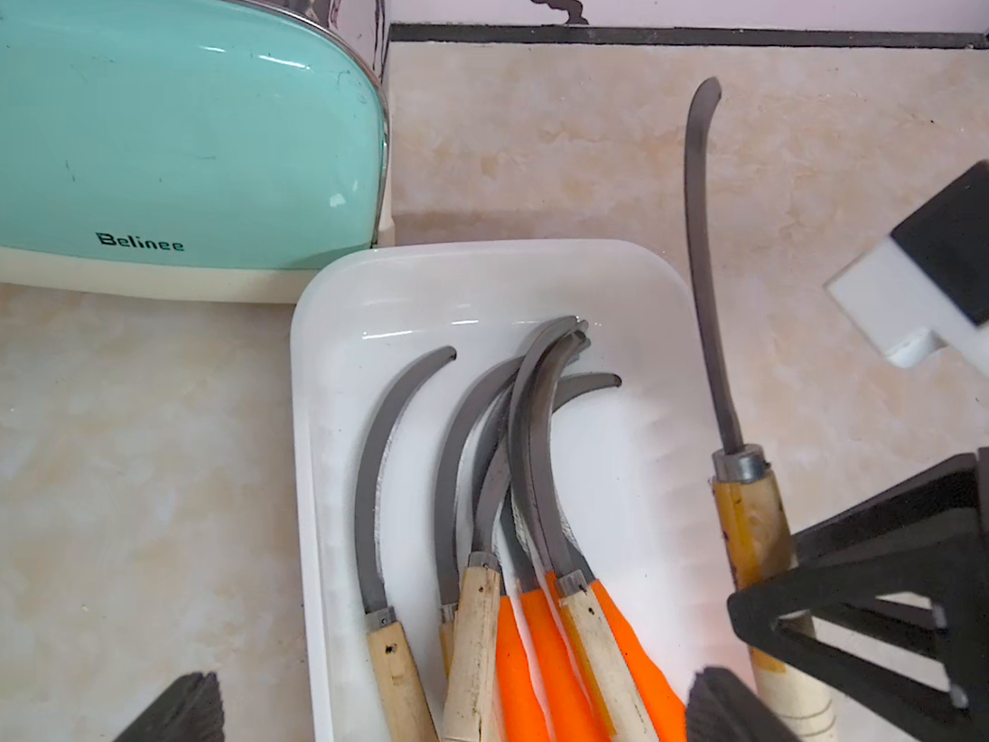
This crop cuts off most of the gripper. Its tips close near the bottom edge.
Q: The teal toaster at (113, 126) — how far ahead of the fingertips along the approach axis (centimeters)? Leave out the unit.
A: 20.5
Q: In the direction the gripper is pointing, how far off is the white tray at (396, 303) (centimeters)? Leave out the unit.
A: 28.8
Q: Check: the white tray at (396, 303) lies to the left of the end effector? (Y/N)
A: Y
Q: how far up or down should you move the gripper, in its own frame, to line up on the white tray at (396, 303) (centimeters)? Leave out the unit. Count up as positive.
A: -5.0
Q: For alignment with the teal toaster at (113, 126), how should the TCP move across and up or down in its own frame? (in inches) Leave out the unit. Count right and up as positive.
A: -5.5, 2.2
